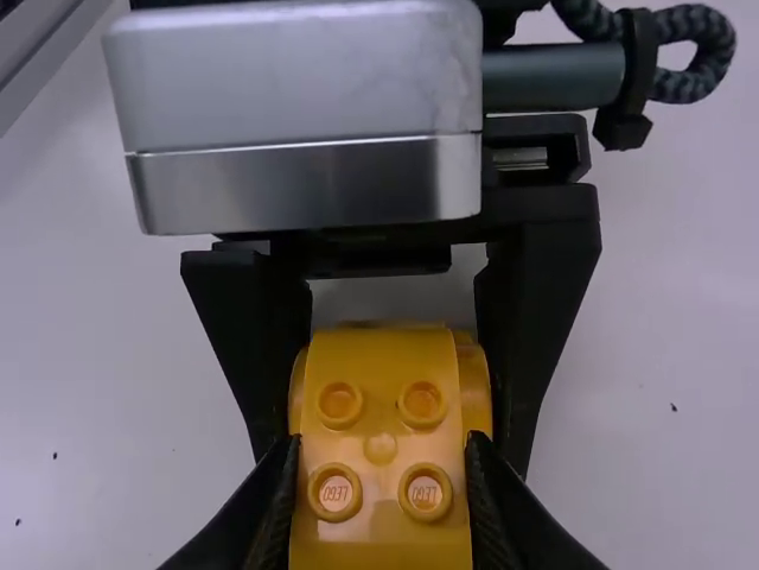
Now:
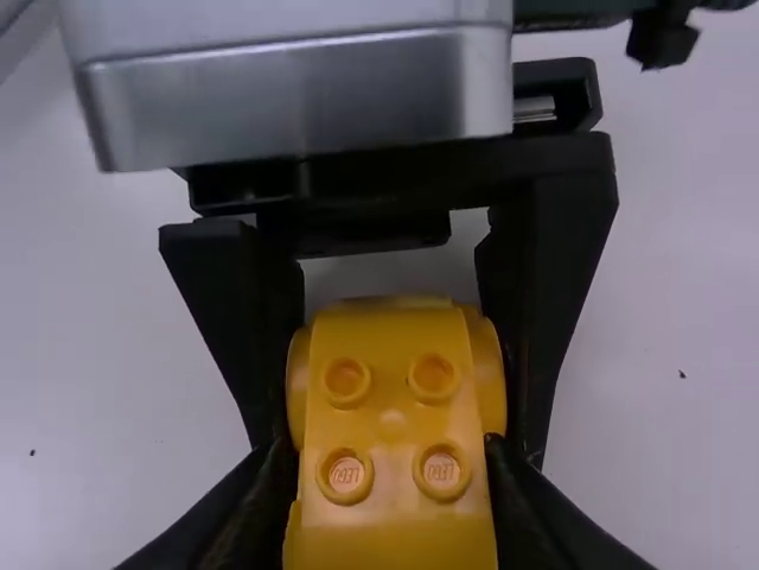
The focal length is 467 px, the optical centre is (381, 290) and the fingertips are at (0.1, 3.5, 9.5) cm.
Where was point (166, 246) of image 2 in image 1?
[186, 270]
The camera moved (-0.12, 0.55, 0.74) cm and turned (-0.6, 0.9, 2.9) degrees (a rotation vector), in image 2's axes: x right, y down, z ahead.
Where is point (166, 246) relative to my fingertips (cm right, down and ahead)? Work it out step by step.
Same point in image 1: (186, 270)
Lens distortion: small
Without the rotation = (186, 270) rotated by (0.6, -0.9, -2.9) degrees = (176, 275)
Parallax in y = 275 - 246 = 29 px
Pixels from centre = 275 - 290 = -15 px
Depth = (focal length * move down - pixels from centre * move ahead) / parallax = (467 * 0.55 - (-15) * 0.74) / 29 = (256.85 - (-11.1)) / 29 = 267.95 / 29 = 9.2 cm
Right of the camera = (x - centre x) * depth / focal length = (166 - 381) * 9.2 / 467 = -4.2 cm
Down from the camera = (y - centre y) * depth / focal length = (246 - 290) * 9.2 / 467 = -0.9 cm
From the fingertips = (right, down, depth) - fingertips = (-4.2, -0.9, 9.2) - (0.1, 3.5, 9.5) = (-4.3, -4.4, -0.3) cm
Between the fingers? no
